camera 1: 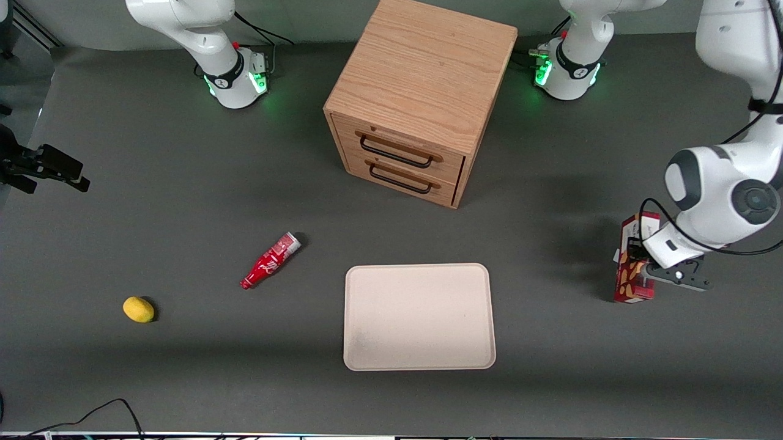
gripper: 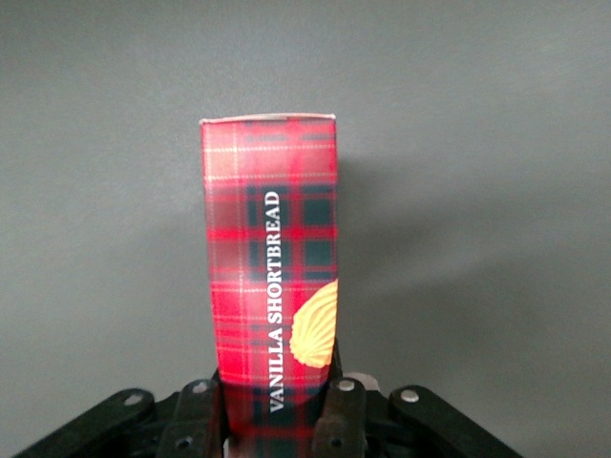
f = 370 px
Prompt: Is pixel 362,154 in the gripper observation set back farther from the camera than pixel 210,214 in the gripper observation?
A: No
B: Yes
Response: B

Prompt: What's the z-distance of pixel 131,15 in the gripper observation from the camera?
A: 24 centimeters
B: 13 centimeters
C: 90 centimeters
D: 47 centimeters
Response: A

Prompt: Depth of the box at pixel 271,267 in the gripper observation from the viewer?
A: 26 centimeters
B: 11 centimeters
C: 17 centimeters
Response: B

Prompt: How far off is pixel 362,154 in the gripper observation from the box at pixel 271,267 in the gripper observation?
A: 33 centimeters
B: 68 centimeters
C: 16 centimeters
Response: C

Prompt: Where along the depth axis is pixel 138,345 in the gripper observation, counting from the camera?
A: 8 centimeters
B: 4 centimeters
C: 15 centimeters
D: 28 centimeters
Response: D

